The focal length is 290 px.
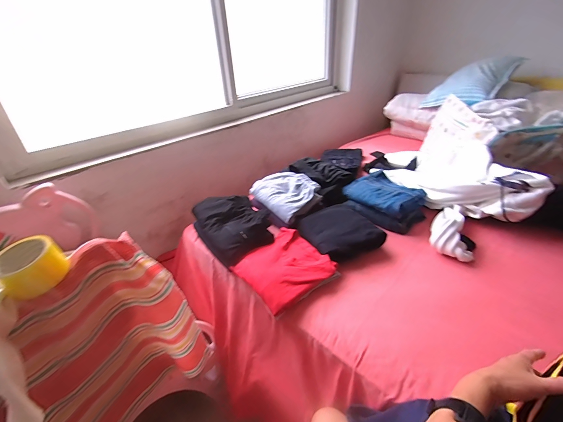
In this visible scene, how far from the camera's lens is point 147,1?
107.8 centimetres

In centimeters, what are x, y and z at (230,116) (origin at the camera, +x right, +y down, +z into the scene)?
(-23.9, -44.1, 133.6)

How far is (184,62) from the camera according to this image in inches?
46.27

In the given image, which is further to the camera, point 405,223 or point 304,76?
point 304,76

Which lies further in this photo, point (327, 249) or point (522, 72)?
point (522, 72)

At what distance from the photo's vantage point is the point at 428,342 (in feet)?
2.05

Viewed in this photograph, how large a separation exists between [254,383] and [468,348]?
0.55 metres

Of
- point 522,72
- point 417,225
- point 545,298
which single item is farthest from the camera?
point 522,72

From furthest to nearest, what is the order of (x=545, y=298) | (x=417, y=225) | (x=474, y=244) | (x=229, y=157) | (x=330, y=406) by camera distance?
(x=229, y=157), (x=417, y=225), (x=474, y=244), (x=545, y=298), (x=330, y=406)

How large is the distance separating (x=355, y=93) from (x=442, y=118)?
0.70m

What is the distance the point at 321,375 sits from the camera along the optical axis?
65.6 cm

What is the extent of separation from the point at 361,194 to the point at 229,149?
2.118 feet

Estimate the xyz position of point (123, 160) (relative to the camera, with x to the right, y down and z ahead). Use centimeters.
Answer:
(-59.7, -19.3, 107.8)

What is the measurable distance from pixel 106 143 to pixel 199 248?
1.690ft

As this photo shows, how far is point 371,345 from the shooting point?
0.62 m

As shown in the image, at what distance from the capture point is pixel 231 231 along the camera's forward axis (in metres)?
0.85

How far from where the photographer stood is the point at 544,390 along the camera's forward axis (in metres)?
0.39

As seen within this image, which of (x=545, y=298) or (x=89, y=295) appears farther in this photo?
(x=545, y=298)

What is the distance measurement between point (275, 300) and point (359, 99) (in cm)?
160.9

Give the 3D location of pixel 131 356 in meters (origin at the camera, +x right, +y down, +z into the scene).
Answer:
(-0.344, 0.335, 0.656)

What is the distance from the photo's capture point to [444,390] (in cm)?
52.5

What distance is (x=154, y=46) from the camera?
3.652ft

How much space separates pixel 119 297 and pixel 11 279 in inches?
7.29
